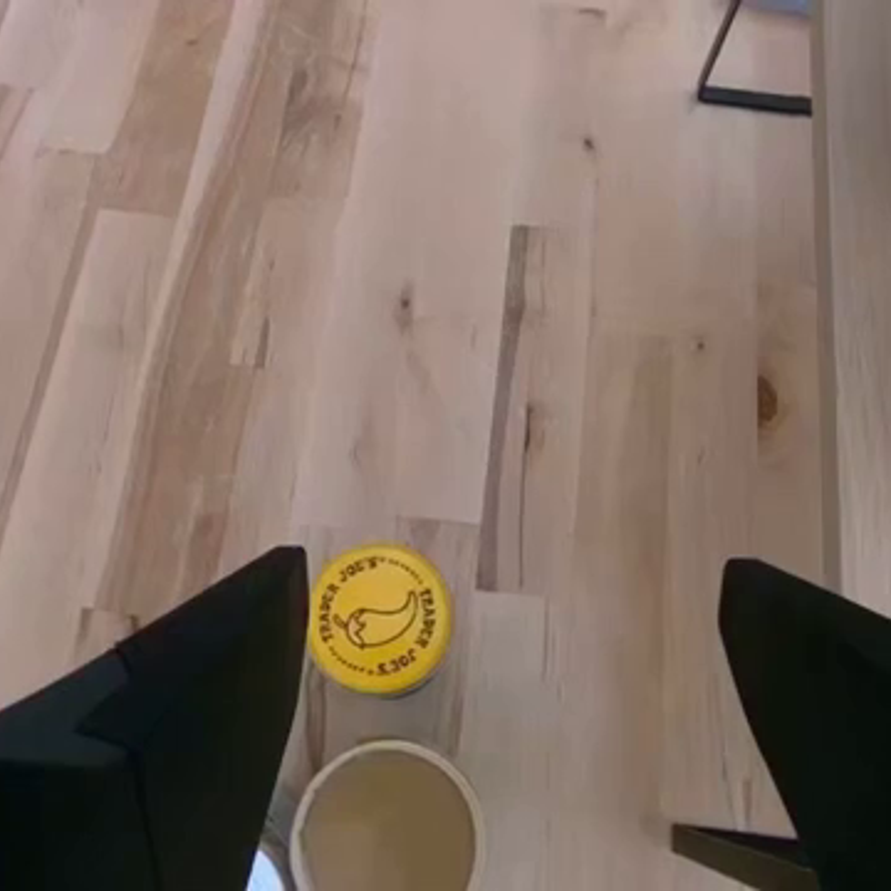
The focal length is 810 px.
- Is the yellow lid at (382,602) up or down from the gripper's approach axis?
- down
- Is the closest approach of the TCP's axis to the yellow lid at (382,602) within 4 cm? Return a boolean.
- false
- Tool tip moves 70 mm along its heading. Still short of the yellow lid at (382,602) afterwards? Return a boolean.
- true
